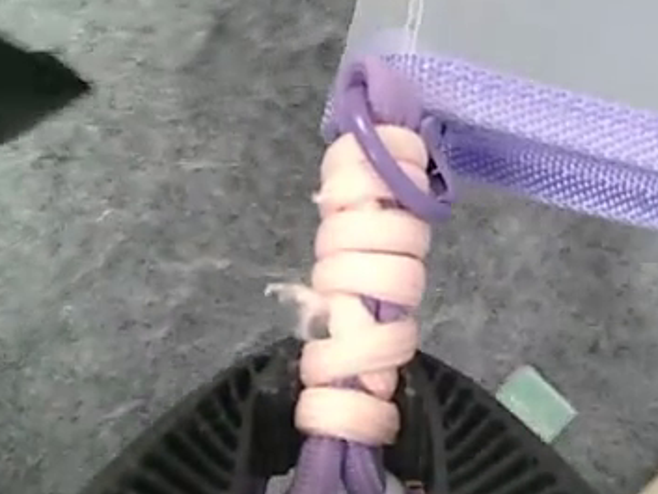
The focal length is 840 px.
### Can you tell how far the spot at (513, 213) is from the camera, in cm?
22

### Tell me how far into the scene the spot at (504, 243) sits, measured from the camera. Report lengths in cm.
22

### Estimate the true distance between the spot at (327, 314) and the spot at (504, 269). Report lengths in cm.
11

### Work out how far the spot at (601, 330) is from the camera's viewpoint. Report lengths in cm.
21

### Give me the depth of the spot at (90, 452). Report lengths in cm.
22

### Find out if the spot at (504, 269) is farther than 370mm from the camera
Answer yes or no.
no

